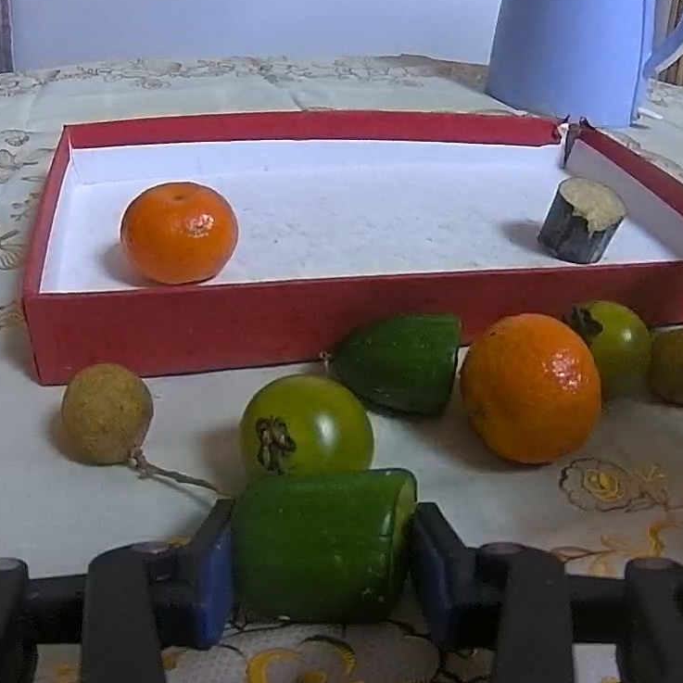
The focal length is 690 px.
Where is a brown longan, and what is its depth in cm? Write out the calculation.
Position in the image: (107, 413)
Edge pixels: (91, 465), (118, 365)
Size in pixels = √((118 − 91)² + (465 − 365)²) = 104 px
Real size ≈ 2.8 cm
Depth = focal length × real size ÷ size in pixels = 690 × 2.8 ÷ 104 = 18.6 cm
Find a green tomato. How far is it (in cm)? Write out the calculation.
Position in the image: (306, 423)
Edge pixels: (239, 432), (368, 418)
Size in pixels = √((368 − 239)² + (432 − 418)²) = 130 px
Real size ≈ 3.3 cm
Depth = focal length × real size ÷ size in pixels = 690 × 3.3 ÷ 130 = 17.5 cm
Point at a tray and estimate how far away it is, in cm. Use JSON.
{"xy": [258, 330], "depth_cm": 21.8}
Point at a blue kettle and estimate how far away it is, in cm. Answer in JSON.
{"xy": [596, 1], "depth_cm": 52.2}
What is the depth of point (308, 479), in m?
0.14
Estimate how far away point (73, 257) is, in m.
0.28
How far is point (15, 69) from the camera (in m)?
1.22
